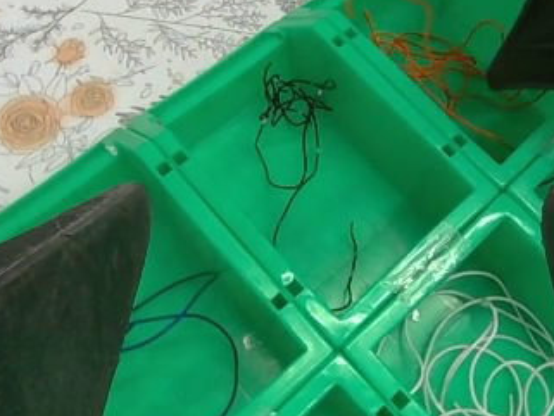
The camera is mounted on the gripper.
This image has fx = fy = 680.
Query: Which side would I find the green tray near (x=394, y=176) on relative to my fingers, left or right?
Result: The answer is right.
Query: What distance along the pointing axis separates the jaws from the green tray near (x=394, y=176)? I need it in centimeters.
Result: 16.3 cm more.
